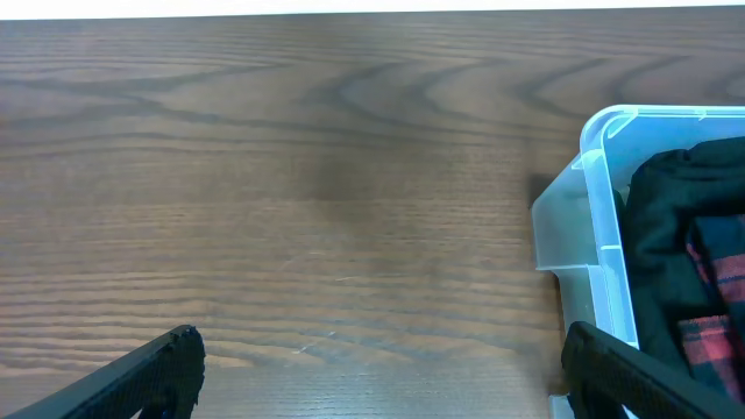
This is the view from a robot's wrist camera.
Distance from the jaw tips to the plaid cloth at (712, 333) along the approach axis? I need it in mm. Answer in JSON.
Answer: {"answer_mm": 95}
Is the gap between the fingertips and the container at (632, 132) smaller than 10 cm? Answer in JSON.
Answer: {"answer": false}
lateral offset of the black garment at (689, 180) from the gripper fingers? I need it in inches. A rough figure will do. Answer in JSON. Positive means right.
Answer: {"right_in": 9}
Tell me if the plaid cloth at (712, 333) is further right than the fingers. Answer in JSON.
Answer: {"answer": true}
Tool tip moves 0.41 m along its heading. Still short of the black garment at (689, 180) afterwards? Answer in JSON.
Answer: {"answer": false}
